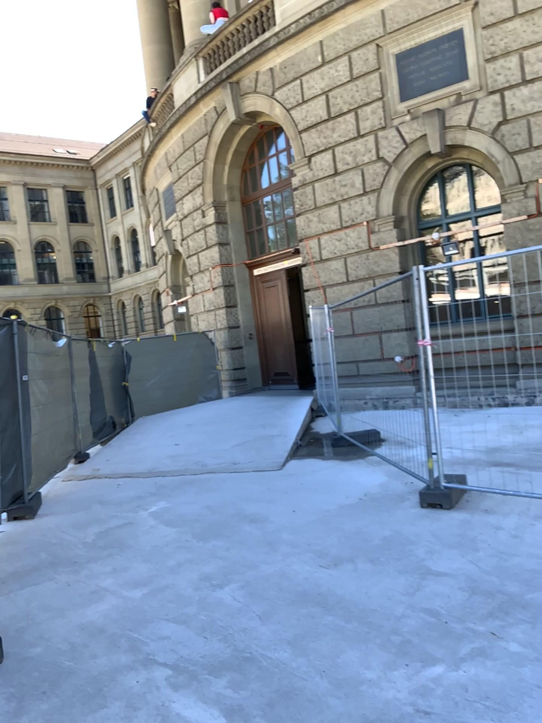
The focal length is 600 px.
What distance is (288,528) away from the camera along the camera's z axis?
15.3 ft

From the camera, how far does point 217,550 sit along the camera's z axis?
14.2 ft

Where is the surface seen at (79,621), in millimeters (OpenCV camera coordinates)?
(-1074, 1456, 3361)

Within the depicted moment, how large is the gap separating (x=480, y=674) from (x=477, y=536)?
5.51ft

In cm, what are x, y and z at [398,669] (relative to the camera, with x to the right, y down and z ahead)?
(53, 132, 257)

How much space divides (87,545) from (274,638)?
7.46 feet

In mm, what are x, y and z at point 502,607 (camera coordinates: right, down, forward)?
(1162, 1249, 3047)

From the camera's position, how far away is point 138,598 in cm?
360

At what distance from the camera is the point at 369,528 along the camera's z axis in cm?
447

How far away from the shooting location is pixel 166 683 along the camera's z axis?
8.66ft

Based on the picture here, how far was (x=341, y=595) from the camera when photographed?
3.36 m

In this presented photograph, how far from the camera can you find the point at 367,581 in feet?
11.5

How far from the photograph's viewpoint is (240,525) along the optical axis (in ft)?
15.9

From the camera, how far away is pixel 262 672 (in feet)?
8.69
